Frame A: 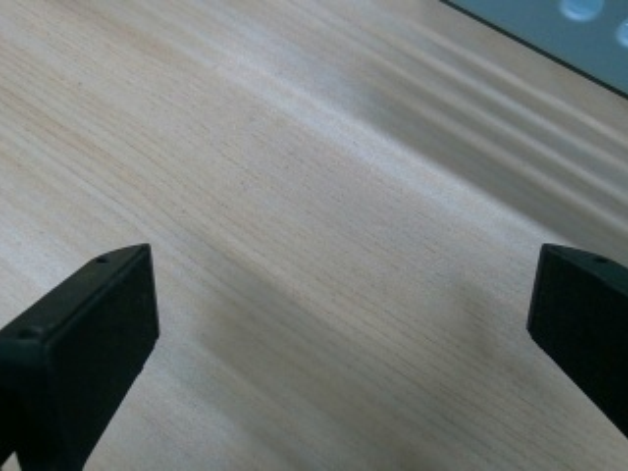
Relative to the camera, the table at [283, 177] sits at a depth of 123 millimetres.
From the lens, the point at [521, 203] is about 119 millimetres away.
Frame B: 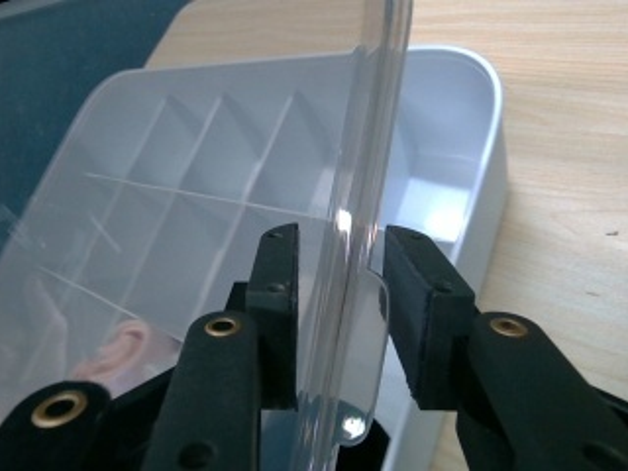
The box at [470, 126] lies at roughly 207 millimetres from the camera.
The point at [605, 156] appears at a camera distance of 210 millimetres.
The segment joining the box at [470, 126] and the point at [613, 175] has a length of 71 millimetres.
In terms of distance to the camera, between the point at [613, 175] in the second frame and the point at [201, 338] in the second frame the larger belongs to the point at [613, 175] in the second frame.
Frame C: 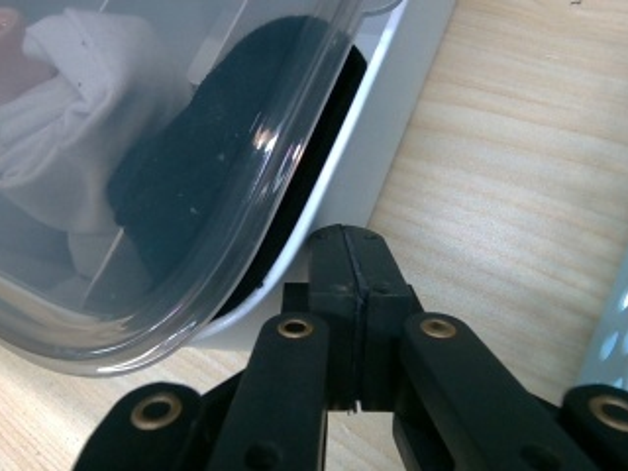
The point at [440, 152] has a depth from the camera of 176 millimetres.
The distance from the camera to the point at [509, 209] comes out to 162 millimetres.
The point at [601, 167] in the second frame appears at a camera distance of 209 millimetres.
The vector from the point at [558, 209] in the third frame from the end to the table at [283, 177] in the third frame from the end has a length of 76 millimetres.
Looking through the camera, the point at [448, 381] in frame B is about 79 millimetres away.
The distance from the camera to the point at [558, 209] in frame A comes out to 118 millimetres.
